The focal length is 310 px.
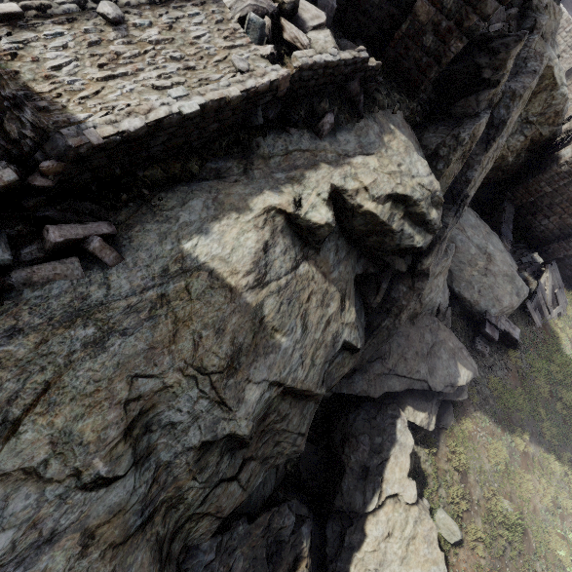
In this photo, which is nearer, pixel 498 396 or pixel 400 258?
pixel 400 258

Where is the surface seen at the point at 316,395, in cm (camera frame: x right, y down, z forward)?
(51, 188, 542)

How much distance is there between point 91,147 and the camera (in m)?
3.16

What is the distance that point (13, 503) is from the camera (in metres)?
2.72

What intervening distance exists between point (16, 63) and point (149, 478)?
4.69 meters

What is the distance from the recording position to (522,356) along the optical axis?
17.1 meters

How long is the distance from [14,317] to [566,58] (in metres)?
46.6

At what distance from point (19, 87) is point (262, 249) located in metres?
3.22

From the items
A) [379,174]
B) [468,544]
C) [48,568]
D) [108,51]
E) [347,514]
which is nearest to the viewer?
[48,568]

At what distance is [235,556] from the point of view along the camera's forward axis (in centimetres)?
471

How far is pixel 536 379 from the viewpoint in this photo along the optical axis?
16.8 m

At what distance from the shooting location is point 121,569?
10.6ft

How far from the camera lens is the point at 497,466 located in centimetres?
1316

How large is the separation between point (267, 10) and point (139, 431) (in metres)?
6.57

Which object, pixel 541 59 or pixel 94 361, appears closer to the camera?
pixel 94 361

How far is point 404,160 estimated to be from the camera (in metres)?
6.80

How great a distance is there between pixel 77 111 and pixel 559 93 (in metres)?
21.0

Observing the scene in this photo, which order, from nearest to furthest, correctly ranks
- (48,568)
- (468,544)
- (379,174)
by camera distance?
(48,568) → (379,174) → (468,544)

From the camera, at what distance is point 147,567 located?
11.2 feet

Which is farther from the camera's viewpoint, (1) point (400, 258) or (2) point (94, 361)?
(1) point (400, 258)

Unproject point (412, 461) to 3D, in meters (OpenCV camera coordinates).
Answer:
(4.51, 6.27, 11.38)

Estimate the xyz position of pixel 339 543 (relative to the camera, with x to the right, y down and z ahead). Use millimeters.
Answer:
(1340, 6480, 8001)

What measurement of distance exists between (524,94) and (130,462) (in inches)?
577
